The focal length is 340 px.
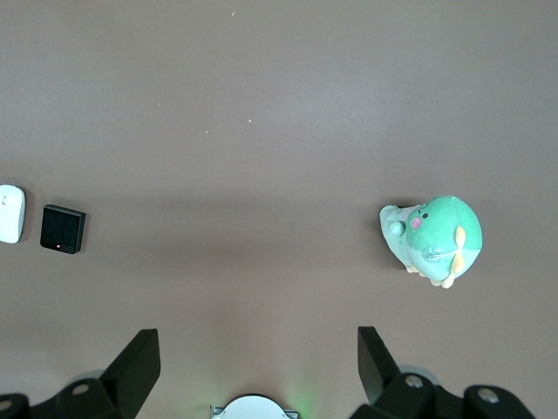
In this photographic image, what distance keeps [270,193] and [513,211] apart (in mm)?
456

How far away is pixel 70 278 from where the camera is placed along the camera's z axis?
0.676m

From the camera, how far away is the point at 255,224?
64.4 centimetres

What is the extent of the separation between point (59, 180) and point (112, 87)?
0.671 feet

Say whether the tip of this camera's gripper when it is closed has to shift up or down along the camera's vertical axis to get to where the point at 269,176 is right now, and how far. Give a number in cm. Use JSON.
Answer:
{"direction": "up", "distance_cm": 12.3}

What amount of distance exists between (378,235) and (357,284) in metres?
0.105

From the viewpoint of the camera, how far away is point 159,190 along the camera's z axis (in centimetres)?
63.7

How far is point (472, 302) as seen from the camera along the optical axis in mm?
664

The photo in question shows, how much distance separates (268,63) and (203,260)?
1.264ft

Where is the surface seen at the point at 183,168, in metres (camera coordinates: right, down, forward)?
(-0.181, -0.080, 0.627)

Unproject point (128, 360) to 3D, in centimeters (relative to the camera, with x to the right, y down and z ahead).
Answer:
(-5.5, 5.4, 12.1)

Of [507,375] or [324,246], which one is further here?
[507,375]

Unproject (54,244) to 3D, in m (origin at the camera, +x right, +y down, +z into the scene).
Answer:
(-0.438, 0.066, 0.647)

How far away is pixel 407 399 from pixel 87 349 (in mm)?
791

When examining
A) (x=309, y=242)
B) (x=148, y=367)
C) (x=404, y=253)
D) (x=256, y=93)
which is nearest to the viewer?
(x=148, y=367)

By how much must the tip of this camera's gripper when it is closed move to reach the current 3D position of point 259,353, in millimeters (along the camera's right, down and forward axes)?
(-34, 234, 532)

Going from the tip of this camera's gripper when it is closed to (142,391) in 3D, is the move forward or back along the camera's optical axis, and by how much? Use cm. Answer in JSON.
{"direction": "back", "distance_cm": 3.3}

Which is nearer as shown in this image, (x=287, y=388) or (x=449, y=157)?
(x=449, y=157)

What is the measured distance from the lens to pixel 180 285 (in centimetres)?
67.1

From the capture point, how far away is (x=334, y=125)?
0.606 m

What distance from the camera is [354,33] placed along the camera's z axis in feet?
1.890

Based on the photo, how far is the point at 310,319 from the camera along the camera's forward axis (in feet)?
2.228

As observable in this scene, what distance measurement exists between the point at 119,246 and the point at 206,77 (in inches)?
14.31

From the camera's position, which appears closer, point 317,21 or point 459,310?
point 317,21

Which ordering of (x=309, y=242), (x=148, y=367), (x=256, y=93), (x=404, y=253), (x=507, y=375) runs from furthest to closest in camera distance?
(x=507, y=375)
(x=309, y=242)
(x=256, y=93)
(x=404, y=253)
(x=148, y=367)

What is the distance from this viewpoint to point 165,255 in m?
0.660

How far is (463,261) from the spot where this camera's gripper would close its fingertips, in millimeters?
396
